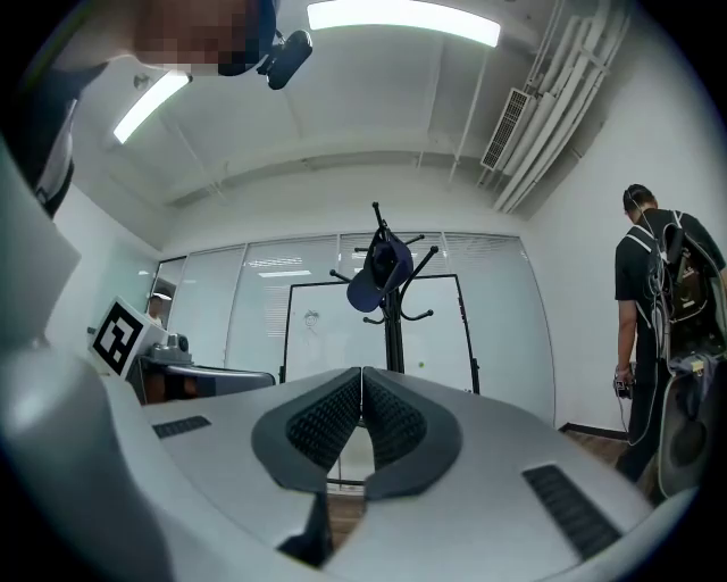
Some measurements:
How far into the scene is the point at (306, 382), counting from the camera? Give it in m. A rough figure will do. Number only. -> 0.08
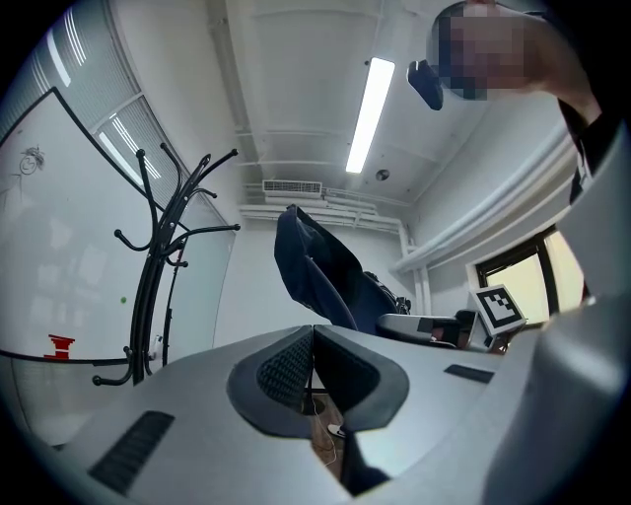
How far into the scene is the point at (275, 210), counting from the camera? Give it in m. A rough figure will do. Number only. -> 2.42
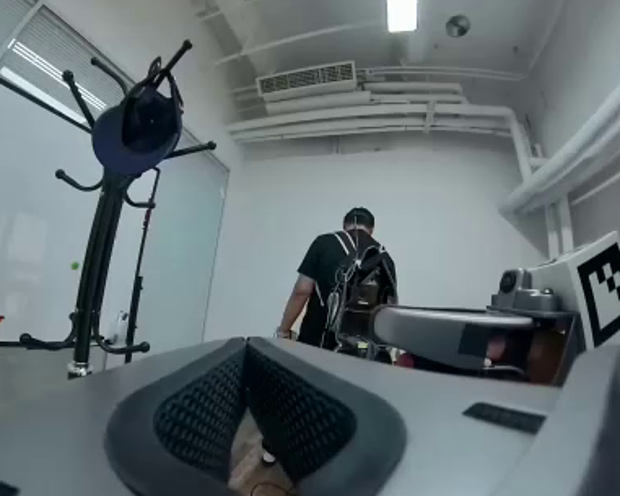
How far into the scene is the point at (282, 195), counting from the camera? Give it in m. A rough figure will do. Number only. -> 2.65
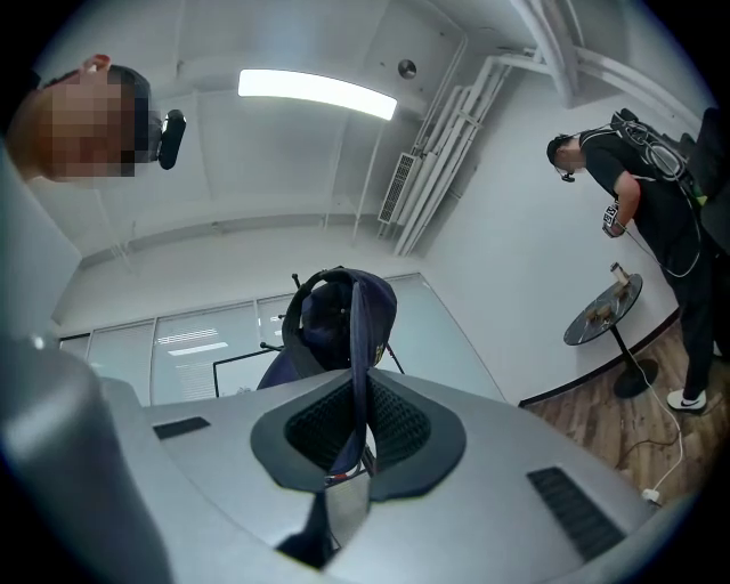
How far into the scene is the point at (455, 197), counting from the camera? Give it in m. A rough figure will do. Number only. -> 2.15
